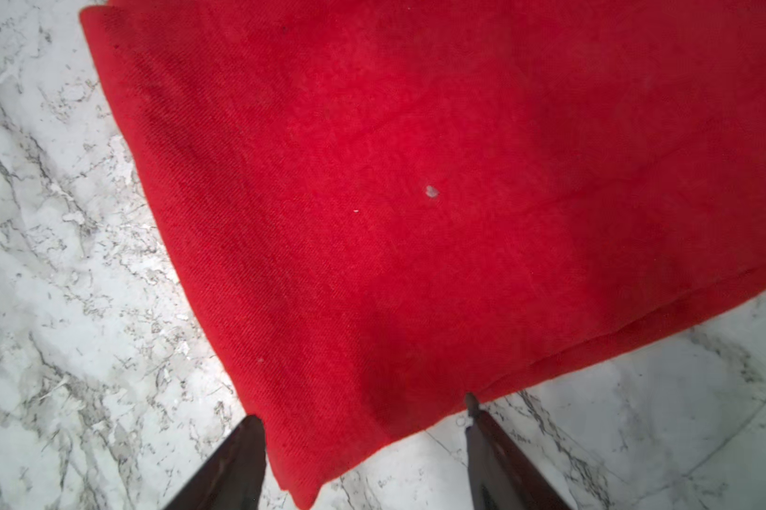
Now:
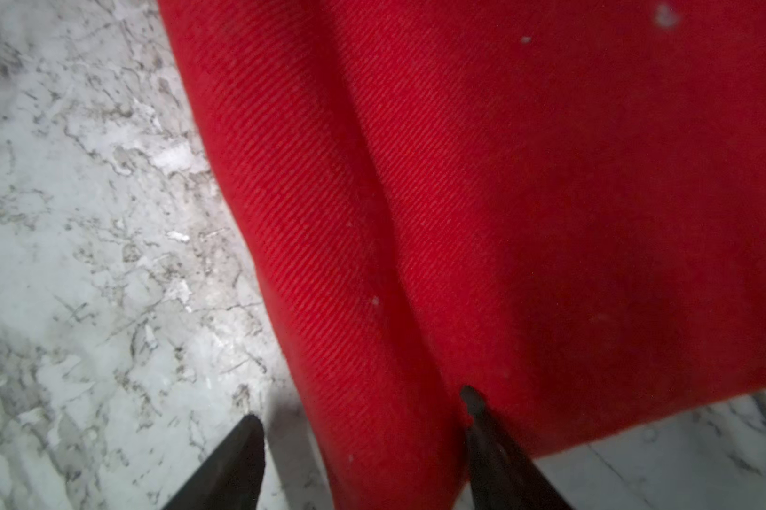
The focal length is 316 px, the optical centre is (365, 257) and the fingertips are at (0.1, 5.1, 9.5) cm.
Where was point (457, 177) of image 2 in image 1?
[326, 283]
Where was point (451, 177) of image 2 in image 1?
[322, 283]
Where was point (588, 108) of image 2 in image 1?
[392, 240]
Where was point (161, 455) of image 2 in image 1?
[173, 446]
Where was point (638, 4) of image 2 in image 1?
[416, 187]
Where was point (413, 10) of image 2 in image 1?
[296, 199]
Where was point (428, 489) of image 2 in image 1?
[318, 462]
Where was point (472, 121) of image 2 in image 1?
[330, 252]
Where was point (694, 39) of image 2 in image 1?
[447, 202]
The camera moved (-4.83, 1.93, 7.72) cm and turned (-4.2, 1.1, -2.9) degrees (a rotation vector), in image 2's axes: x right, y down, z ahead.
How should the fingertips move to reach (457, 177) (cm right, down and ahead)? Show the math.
In image 1: (326, 283)
Lens distortion: small
Corrected for the turn = (326, 283) rotated by (4.2, -1.1, 2.9) degrees = (319, 258)
Shift in x = 319 - 457 = -138 px
Pixels from centre = 319 - 365 = -46 px
Depth = (focal length * move right - pixels from centre * move ahead) / shift = (316 * (-4.83) - (-46) * 7.72) / (-138) = (-1526.28 - (-355.12)) / (-138) = -1171.16 / (-138) = 8.5 cm
Right of the camera ~ 2.5 cm
Down from the camera ~ -2.0 cm
Offset = (right, down, depth) - fingertips = (2.5, -2.0, 8.5) - (0.1, 5.1, 9.5) = (2.4, -7.1, -1.0) cm
Between the fingers? no
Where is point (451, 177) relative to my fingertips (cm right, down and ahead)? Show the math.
In image 1: (322, 283)
Lens distortion: small
Corrected for the turn = (322, 283) rotated by (4.2, -1.1, 2.9) degrees = (315, 257)
Shift in x = 315 - 451 = -136 px
Pixels from centre = 315 - 365 = -50 px
Depth = (focal length * move right - pixels from centre * move ahead) / shift = (316 * (-4.83) - (-50) * 7.72) / (-136) = (-1526.28 - (-386)) / (-136) = -1140.28 / (-136) = 8.4 cm
Right of the camera = (x - centre x) * depth / focal length = (451 - 365) * 8.4 / 316 = 2.3 cm
Down from the camera = (y - centre y) * depth / focal length = (177 - 257) * 8.4 / 316 = -2.1 cm
Offset = (right, down, depth) - fingertips = (2.3, -2.1, 8.4) - (0.1, 5.1, 9.5) = (2.2, -7.2, -1.1) cm
Between the fingers? no
